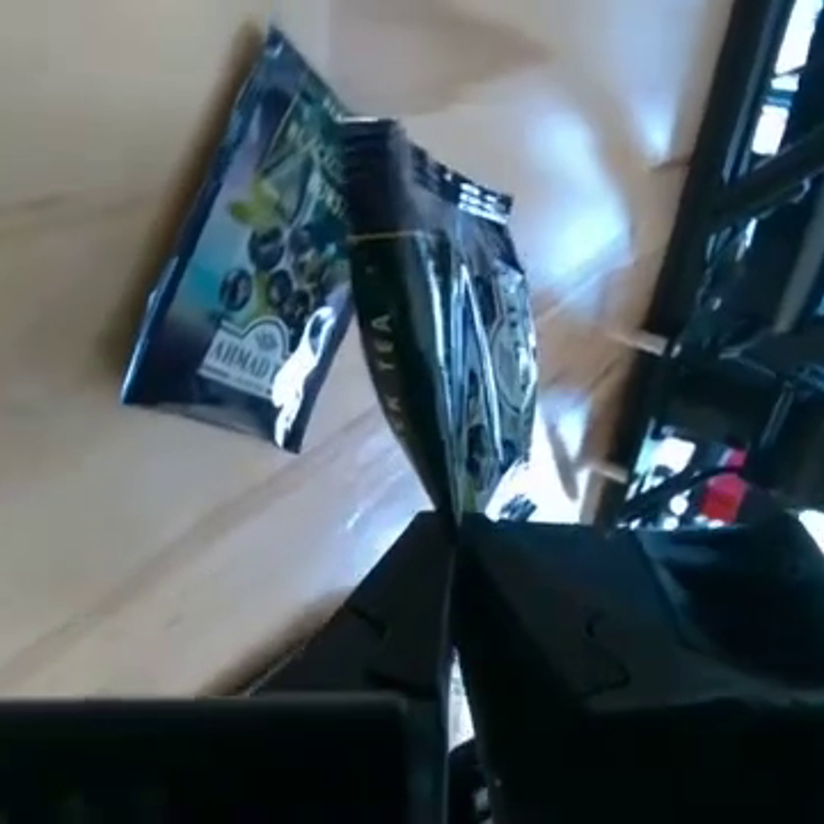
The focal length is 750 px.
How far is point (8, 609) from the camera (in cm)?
13.0
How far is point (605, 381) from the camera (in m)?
0.468
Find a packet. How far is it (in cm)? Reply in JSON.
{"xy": [248, 317], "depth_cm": 14.8}
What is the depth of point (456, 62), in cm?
19.1
